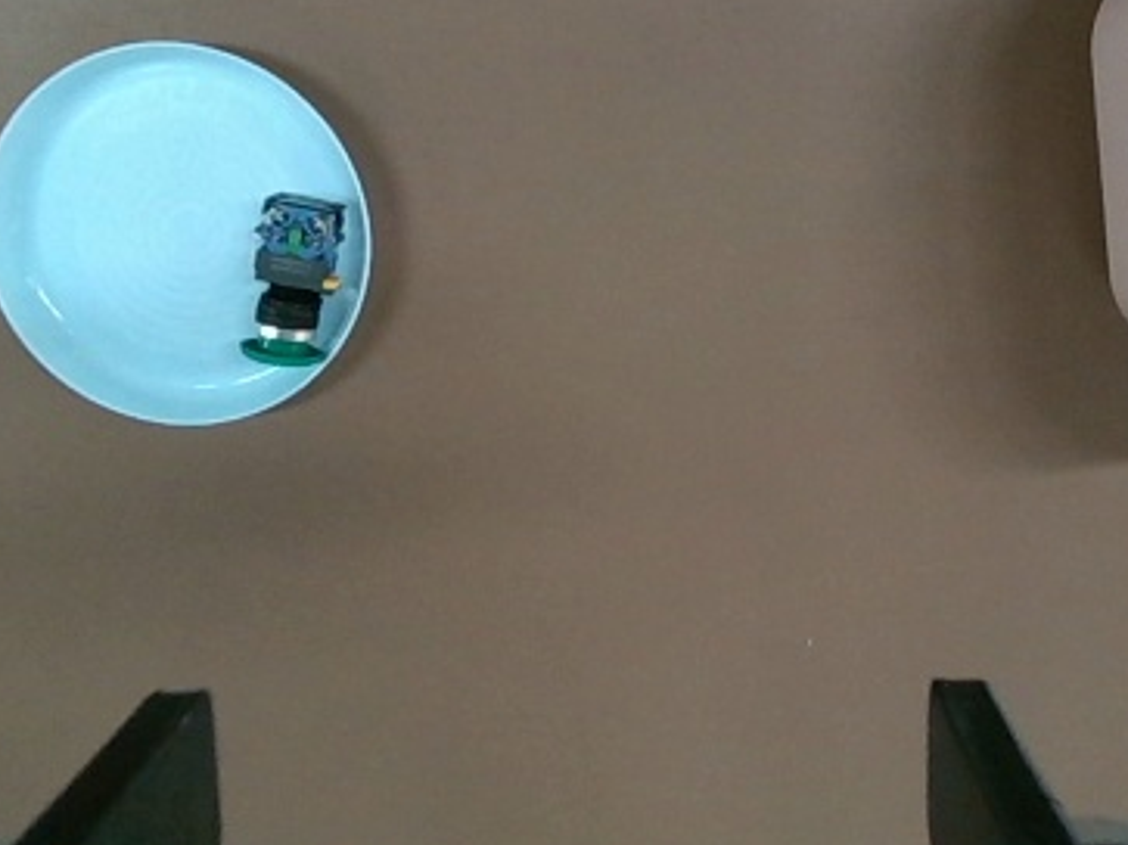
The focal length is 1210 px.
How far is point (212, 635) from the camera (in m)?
0.630
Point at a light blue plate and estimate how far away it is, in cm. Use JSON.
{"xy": [119, 240], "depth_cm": 58.9}
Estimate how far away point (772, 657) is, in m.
0.634
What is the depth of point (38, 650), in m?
0.631
